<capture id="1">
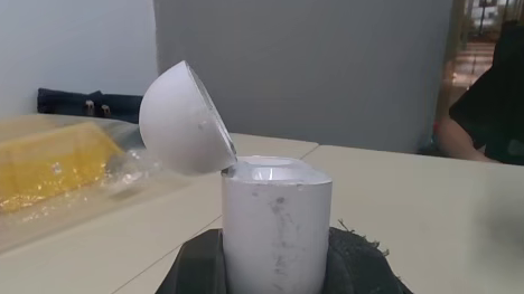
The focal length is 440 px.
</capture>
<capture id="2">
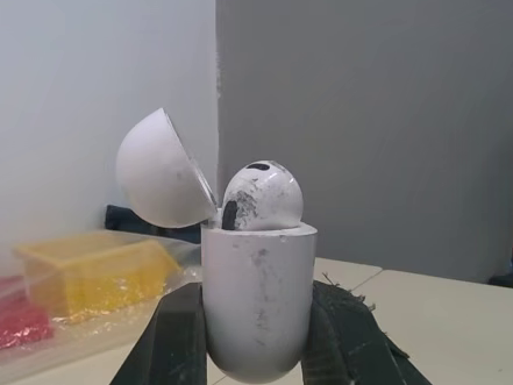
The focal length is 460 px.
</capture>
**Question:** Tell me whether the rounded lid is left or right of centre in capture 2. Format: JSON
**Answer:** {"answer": "left"}

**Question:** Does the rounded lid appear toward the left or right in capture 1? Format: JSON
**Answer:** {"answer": "left"}

